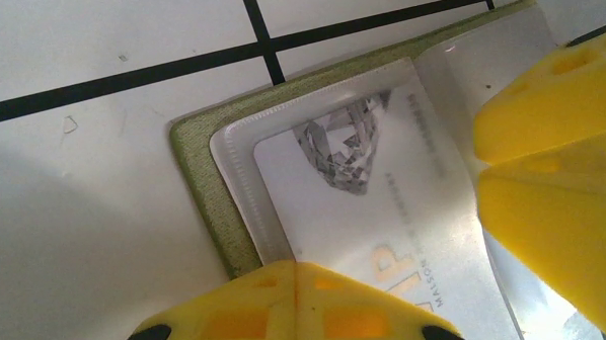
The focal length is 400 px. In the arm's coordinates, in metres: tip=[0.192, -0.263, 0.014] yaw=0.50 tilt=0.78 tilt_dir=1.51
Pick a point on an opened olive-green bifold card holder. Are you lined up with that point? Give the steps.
Opened olive-green bifold card holder: at (202, 186)
Where the gripper would land, going straight down: (277, 279)
Error right in the image ≈ -0.021 m
Error up in the image ≈ 0.023 m
Image right, in the arm's axes = (cos(yaw), sin(yaw)) = (cos(0.50), sin(0.50)) = (0.878, 0.479)
Image up, in the arm's axes = (-sin(yaw), cos(yaw)) = (-0.479, 0.878)
Move = error right · image right + error up · image up = -0.021 · (0.878, 0.479) + 0.023 · (-0.479, 0.878) = (-0.029, 0.010) m
Target = tip + move = (0.192, -0.263) + (-0.029, 0.010) = (0.163, -0.253) m
Length of the move = √((-0.029)² + 0.010²) = 0.031 m
Lined up (within 0.02 m)? 0.031 ≥ 0.02, so no
